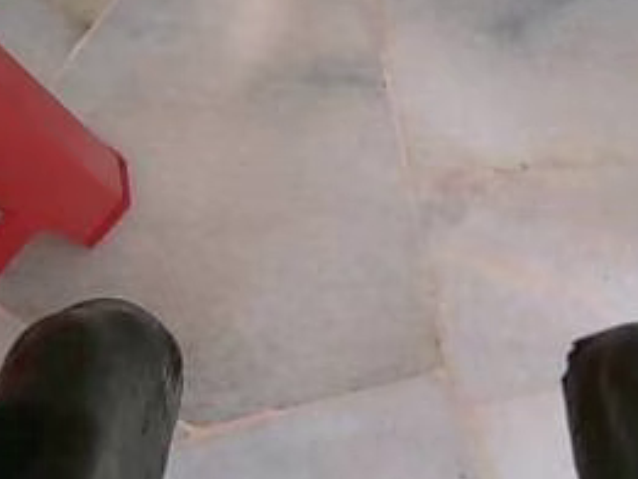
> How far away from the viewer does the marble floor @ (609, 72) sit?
69.3 cm
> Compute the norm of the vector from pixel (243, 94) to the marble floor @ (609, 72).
25.1 cm
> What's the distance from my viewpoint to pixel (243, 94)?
66.9 cm
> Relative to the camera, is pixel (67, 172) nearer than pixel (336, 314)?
yes
